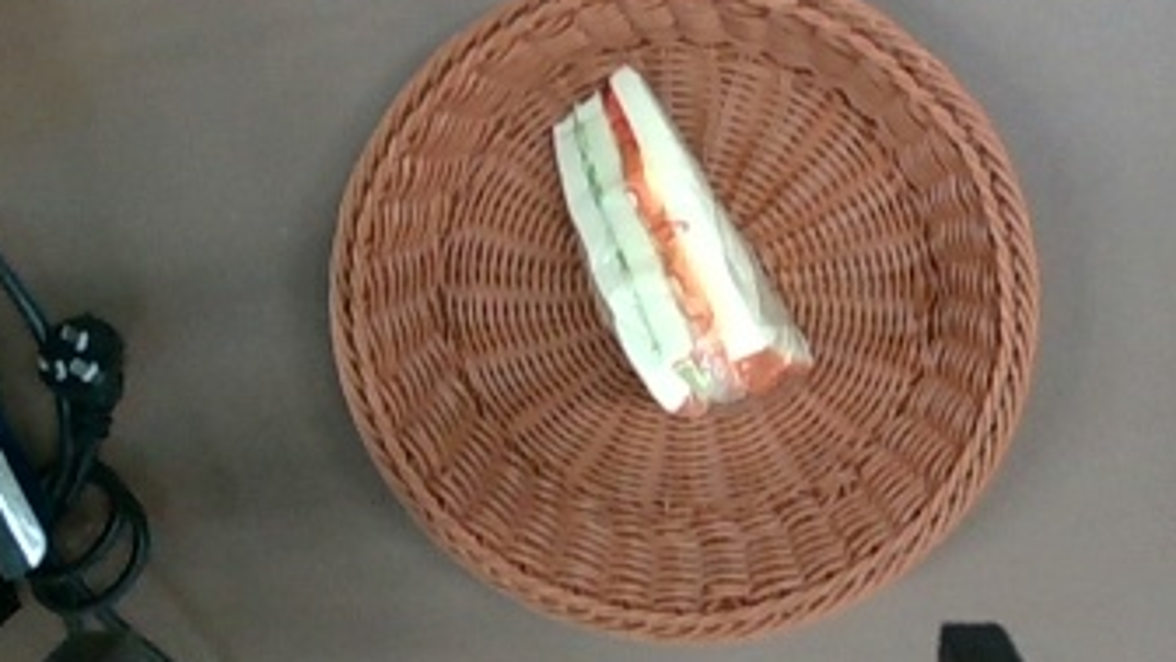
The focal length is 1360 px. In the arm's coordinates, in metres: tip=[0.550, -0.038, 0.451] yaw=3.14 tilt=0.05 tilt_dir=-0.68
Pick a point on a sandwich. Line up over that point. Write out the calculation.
Sandwich: at (673, 253)
Where the gripper would land: (723, 178)
Gap right in the image ≈ -0.017 m
Gap up in the image ≈ -0.019 m
Image right, in the arm's axes = (cos(yaw), sin(yaw)) = (cos(3.14), sin(3.14)) = (-1.000, 0.002)
Image up, in the arm's axes = (-sin(yaw), cos(yaw)) = (-0.002, -1.000)
Move = gap right * image right + gap up * image up = -0.017 * (-1.000, 0.002) + (-0.019) * (-0.002, -1.000) = (0.017, 0.019) m
Target = tip + move = (0.550, -0.038) + (0.017, 0.019) = (0.567, -0.019) m
Length of the move = sqrt(0.017^2 + 0.019^2) = 0.025 m
Lined up already (within 0.02 m)? 0.025 >= 0.02, so no
